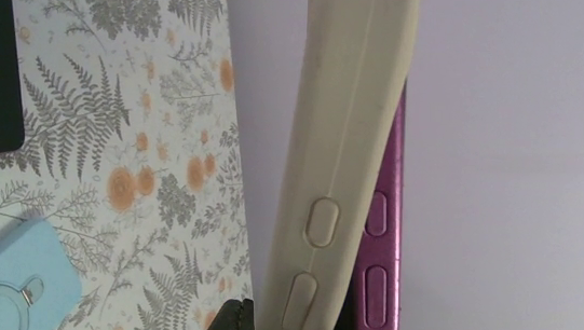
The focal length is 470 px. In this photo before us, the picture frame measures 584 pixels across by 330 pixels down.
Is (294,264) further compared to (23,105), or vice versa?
(23,105)

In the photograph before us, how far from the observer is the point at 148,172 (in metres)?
0.467

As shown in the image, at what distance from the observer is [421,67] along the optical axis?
2.234ft

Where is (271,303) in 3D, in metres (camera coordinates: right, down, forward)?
(-0.003, 0.020, 0.066)

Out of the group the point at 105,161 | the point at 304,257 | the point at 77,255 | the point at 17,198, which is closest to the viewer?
the point at 304,257

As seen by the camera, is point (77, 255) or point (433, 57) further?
point (433, 57)

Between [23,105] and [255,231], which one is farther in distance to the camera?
[255,231]

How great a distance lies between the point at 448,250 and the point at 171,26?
1.660 ft

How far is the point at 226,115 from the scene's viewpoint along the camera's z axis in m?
0.659

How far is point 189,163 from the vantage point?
55.1 centimetres

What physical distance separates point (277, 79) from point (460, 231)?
0.358m

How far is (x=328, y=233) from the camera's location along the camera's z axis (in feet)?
0.207

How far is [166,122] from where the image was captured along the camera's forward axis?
503 mm

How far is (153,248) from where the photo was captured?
1.546 ft

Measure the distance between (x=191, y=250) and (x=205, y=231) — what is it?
0.040m

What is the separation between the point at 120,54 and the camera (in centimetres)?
42.8

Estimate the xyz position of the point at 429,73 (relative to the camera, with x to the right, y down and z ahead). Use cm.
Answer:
(19.6, -13.1, 68.0)

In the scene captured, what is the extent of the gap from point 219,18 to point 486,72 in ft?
1.246

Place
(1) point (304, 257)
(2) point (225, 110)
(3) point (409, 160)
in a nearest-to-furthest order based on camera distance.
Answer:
(1) point (304, 257) → (2) point (225, 110) → (3) point (409, 160)

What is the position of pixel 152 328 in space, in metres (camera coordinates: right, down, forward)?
(-0.140, 0.164, 0.464)

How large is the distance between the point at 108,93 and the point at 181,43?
0.157 m

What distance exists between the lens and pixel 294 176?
0.061 meters

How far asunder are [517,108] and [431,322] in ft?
1.132
